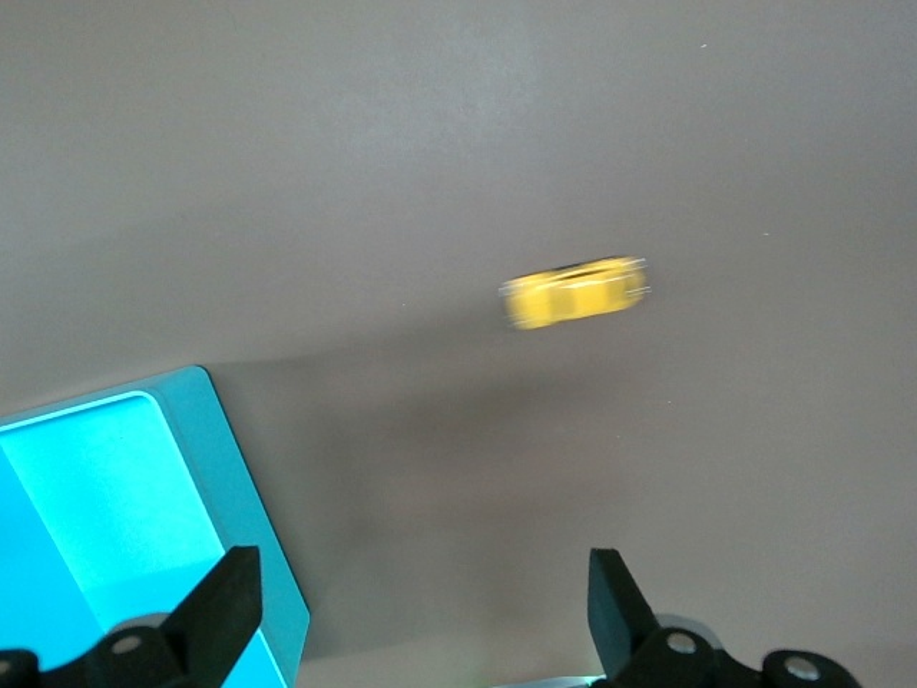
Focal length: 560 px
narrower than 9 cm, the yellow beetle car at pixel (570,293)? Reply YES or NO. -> YES.
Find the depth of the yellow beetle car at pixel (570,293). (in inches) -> The yellow beetle car at pixel (570,293) sits about 19.6 in away.
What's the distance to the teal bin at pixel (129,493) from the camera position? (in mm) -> 549 mm.
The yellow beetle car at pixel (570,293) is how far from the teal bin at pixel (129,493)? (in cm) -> That's roughly 47.4 cm.
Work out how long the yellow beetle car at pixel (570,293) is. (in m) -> 0.126 m or so.
